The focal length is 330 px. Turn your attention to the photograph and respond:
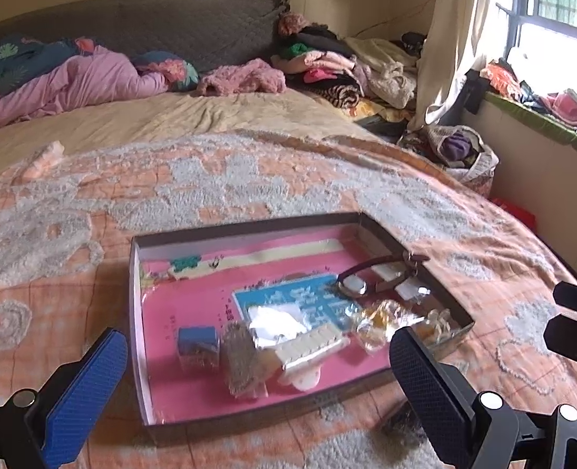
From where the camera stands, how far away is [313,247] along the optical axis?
1.362 ft

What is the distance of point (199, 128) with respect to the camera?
854 millimetres

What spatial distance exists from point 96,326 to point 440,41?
200.9cm

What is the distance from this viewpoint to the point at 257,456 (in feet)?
0.626

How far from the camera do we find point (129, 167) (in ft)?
1.887

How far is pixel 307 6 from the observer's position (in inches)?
76.62

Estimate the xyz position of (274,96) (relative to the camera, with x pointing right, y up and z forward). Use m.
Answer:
(-0.051, 0.611, 1.346)

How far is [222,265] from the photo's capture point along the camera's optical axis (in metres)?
0.364

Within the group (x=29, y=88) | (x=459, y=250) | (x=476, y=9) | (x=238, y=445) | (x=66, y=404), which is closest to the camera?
(x=66, y=404)

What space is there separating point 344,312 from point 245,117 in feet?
2.781

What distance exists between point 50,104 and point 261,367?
1426 millimetres

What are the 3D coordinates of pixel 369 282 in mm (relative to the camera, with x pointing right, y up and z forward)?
(94, -54, 363)

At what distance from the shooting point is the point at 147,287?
1.038 feet

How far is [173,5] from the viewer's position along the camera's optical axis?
4.986ft

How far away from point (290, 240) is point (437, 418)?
344 mm

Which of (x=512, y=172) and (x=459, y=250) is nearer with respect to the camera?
(x=459, y=250)

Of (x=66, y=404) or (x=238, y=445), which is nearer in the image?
(x=66, y=404)

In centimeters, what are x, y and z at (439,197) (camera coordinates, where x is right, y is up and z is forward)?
(30.3, 7.4, 59.9)

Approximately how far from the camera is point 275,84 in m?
1.404

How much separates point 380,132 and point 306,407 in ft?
5.683

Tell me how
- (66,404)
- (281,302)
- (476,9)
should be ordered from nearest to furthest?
(66,404), (281,302), (476,9)

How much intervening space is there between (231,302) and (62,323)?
175 mm

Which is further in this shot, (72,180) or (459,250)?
(72,180)
